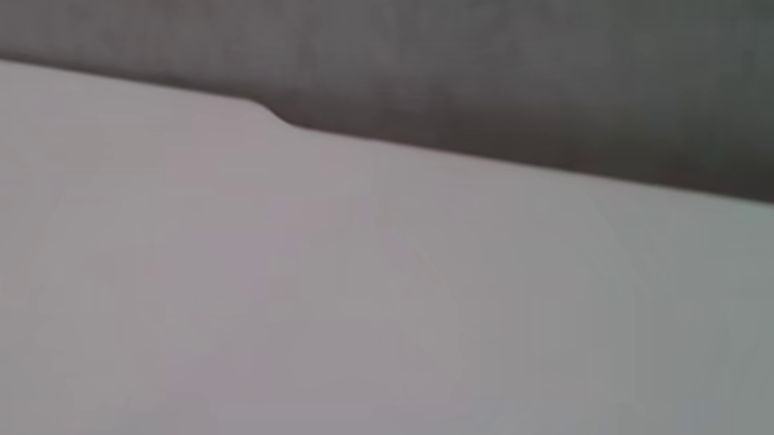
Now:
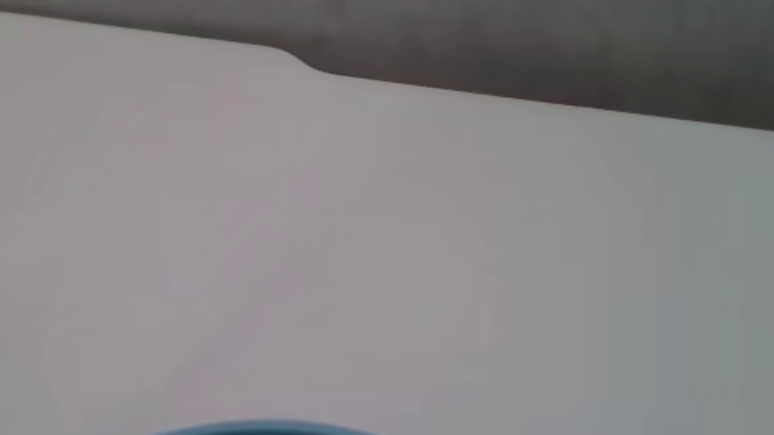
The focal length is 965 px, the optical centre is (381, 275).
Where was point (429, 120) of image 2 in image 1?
[397, 178]
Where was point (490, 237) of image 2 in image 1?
[451, 298]
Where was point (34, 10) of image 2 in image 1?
[16, 56]
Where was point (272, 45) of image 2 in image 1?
[248, 98]
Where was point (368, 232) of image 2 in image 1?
[334, 291]
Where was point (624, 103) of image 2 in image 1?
[585, 164]
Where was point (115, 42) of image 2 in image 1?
[95, 91]
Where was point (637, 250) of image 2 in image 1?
[590, 314]
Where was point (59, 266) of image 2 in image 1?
[32, 319]
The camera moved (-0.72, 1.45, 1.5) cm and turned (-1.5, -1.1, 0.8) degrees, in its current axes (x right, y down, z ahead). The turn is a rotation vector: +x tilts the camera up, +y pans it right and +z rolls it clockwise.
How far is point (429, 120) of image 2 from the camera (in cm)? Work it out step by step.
Match in image 1: (397, 178)
Lens distortion: small
Corrected for the turn = (397, 178) rotated by (1.5, 1.1, -0.8) degrees = (414, 152)
Parallax in y = 152 - 120 = 32 px
Pixels from centre = 152 - 275 = -123 px
Depth = (focal length · move down - pixels from centre · move ahead) / parallax = (965 · 1.45 - (-123) · 1.5) / 32 = (1399.25 - (-184.5)) / 32 = 1583.75 / 32 = 49.5 cm
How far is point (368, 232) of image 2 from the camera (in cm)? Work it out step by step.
Match in image 1: (334, 291)
Lens distortion: small
Corrected for the turn = (334, 291) rotated by (1.5, 1.1, -0.8) degrees = (353, 266)
Parallax in y = 266 - 232 = 34 px
Pixels from centre = 266 - 275 = -9 px
Depth = (focal length · move down - pixels from centre · move ahead) / parallax = (965 · 1.45 - (-9) · 1.5) / 34 = (1399.25 - (-13.5)) / 34 = 1412.75 / 34 = 41.6 cm
